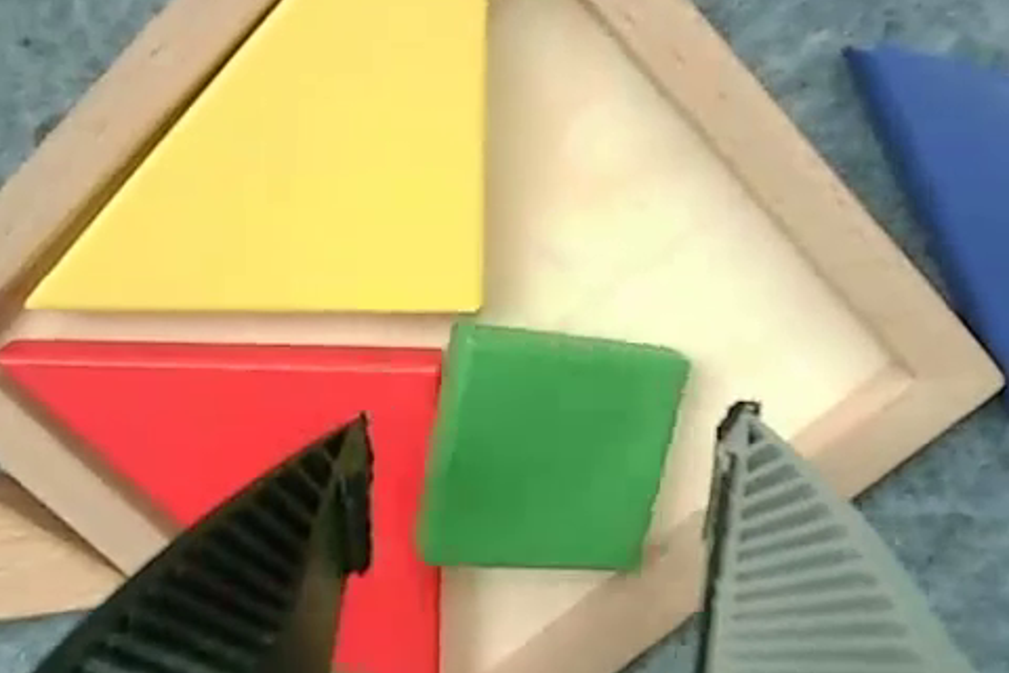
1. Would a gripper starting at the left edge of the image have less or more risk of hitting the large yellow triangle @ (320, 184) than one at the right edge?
more
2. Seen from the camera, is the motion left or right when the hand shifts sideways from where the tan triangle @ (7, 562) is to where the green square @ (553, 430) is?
right
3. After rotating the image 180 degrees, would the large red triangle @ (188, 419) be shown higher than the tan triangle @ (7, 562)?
no
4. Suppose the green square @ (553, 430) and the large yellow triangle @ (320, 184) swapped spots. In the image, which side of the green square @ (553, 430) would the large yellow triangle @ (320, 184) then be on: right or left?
right
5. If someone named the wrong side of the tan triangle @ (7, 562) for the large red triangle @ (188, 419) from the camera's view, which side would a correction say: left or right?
right
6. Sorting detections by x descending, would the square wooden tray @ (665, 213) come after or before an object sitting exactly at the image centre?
before
